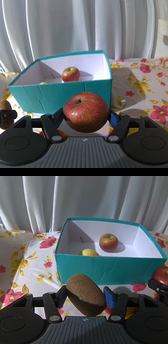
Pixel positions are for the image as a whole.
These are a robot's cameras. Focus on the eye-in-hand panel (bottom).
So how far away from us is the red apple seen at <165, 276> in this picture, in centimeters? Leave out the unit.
15.3
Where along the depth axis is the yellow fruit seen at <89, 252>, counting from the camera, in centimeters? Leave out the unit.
28.8
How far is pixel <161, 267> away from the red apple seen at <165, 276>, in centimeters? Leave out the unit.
2.9
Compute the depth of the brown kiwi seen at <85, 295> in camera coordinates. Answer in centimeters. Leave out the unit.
11.6
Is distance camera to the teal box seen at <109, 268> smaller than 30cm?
Yes.
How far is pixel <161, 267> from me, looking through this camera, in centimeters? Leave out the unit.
17.5
